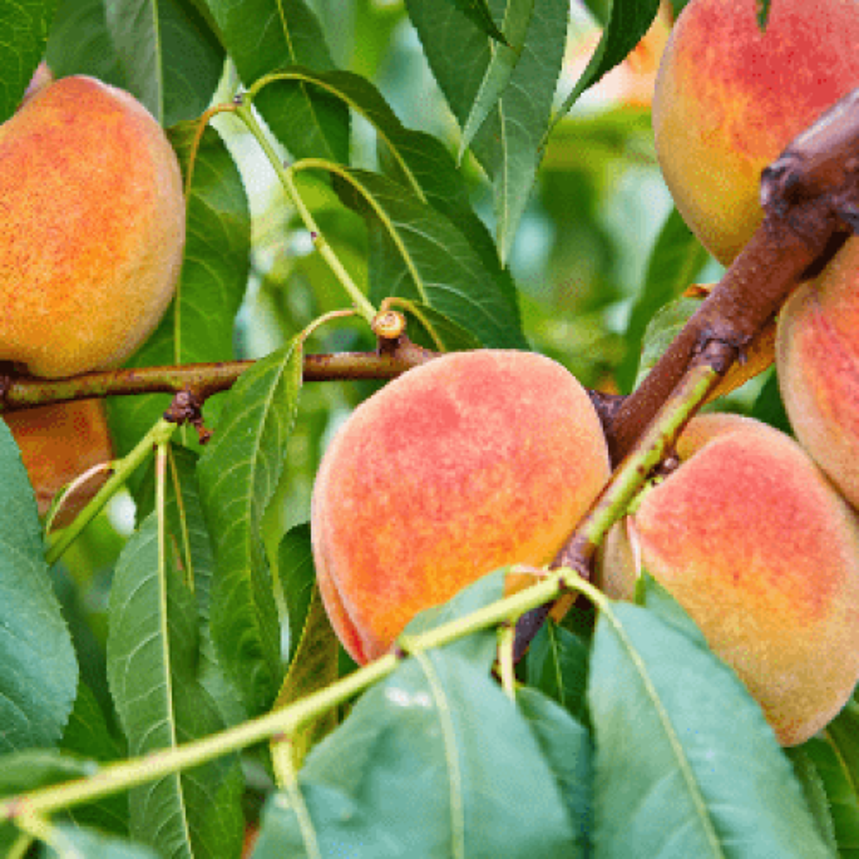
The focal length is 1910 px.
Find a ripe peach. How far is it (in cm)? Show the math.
Pixel: (449, 485)
Edges: (322, 595), (576, 382)
Apparent size = √((576 − 322)² + (595 − 382)²) = 331 px
True size ≈ 7.3 cm
Distance = focal length × true size / apparent size = 1910 × 7.3 / 331 = 42.1 cm
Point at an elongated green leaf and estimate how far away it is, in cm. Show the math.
Pixel: (243, 512)
Edges: (246, 705), (260, 361)
Apparent size = √((260 − 246)² + (705 − 361)²) = 344 px
True size ≈ 8.7 cm
Distance = focal length × true size / apparent size = 1910 × 8.7 / 344 = 48.3 cm
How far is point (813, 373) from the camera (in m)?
0.417
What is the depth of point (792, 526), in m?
0.405
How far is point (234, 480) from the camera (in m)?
0.483
